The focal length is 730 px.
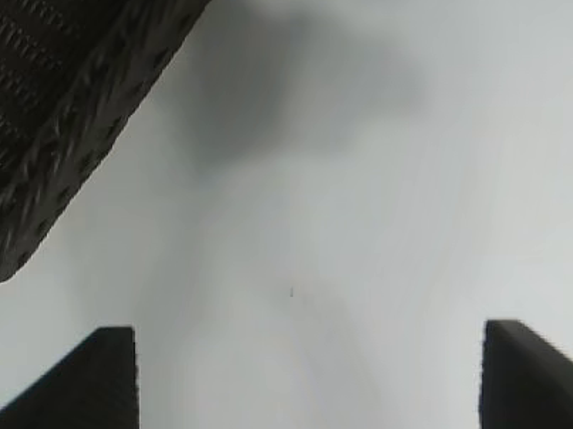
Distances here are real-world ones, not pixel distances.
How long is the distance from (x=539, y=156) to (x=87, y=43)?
0.208 metres

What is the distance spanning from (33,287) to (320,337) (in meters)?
0.142

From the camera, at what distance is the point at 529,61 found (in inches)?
11.70

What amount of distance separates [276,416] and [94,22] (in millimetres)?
198

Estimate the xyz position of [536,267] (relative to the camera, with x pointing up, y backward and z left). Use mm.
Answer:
(-22, -300, -103)

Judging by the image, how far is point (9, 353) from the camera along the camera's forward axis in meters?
0.358

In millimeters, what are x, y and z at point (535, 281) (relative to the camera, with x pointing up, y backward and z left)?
(-28, -300, -102)

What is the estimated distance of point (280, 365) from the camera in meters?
0.327

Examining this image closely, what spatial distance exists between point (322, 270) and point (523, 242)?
0.281 ft

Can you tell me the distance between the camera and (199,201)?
33.4 centimetres

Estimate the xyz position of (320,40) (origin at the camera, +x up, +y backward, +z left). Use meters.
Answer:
(0.077, -0.318, -0.015)

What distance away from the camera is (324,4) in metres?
0.317

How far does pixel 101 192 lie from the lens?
345 mm

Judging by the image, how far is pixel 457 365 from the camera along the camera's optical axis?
0.309 metres

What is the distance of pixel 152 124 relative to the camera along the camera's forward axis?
33.8 centimetres

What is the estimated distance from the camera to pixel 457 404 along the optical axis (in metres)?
0.310

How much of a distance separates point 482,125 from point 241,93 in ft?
0.351
